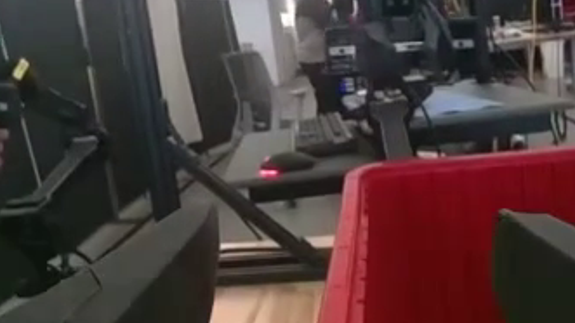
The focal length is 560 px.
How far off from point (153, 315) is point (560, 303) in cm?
5.7

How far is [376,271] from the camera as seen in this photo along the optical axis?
2.070ft

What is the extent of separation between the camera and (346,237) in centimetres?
44.2

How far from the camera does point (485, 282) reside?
640 mm

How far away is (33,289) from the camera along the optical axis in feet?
3.09

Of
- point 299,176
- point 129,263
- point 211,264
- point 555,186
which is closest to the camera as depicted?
point 129,263

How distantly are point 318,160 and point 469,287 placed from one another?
26.85 inches

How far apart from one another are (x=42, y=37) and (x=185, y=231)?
12.047 feet

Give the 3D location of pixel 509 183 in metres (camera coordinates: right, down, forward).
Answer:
(0.242, 0.023, 0.611)

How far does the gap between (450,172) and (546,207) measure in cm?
10.9

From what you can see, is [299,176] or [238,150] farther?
[238,150]

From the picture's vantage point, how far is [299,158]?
125.2cm

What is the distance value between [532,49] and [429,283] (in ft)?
17.80

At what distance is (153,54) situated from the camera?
2.709 feet

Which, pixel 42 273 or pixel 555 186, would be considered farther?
pixel 42 273

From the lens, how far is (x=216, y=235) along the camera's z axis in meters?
0.10

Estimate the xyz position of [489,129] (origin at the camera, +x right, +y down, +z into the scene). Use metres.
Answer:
(0.431, -0.070, 1.193)

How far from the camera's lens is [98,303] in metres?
0.07

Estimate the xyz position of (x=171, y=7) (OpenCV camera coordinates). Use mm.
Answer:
(-1016, -1349, 4864)

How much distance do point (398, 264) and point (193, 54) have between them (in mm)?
4685

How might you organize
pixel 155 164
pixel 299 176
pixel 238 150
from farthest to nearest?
pixel 238 150, pixel 299 176, pixel 155 164

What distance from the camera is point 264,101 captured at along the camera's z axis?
11.911 feet

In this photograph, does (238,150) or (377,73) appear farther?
(238,150)
